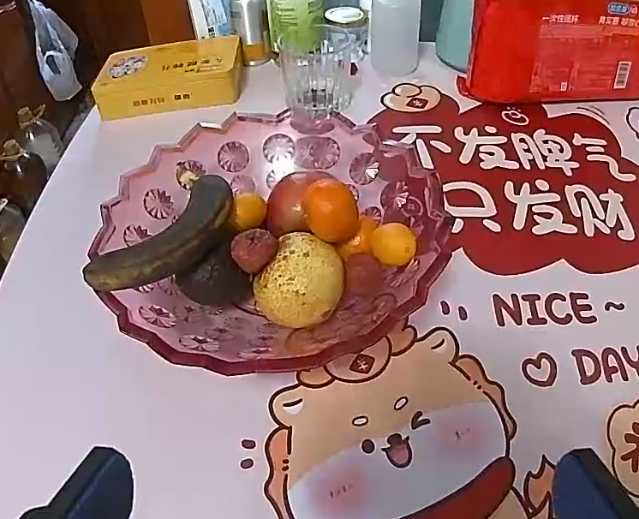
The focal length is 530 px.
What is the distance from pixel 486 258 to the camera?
0.448 m

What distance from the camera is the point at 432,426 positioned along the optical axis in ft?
1.148

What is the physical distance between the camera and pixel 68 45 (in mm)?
1682

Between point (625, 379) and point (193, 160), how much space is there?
16.51 inches

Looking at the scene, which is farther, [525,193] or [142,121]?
[142,121]

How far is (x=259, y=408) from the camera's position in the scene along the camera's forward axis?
365mm

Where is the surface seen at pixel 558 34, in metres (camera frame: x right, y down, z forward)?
(0.275, -0.270, 0.533)

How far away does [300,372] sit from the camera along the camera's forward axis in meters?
0.382

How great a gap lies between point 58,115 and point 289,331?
1.772 m

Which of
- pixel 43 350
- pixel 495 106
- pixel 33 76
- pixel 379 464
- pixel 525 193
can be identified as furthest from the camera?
pixel 33 76

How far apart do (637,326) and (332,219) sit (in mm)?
279

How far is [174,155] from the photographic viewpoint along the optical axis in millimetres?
464

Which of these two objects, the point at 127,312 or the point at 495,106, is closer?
the point at 127,312

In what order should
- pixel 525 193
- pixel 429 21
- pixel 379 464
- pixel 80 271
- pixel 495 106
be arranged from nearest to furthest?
pixel 379 464 → pixel 80 271 → pixel 525 193 → pixel 495 106 → pixel 429 21

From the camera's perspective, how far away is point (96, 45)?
203.8 cm

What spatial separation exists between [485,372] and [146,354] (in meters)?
0.264

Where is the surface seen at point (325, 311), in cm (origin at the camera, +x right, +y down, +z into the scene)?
(0.4, 3.6, 37.0)

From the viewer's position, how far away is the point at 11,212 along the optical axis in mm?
1361

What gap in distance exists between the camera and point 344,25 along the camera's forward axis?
2.095ft

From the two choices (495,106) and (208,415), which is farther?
(495,106)

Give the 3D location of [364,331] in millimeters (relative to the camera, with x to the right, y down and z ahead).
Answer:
(28, 44, 325)

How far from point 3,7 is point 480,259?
1.702 metres

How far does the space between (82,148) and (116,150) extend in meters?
0.053
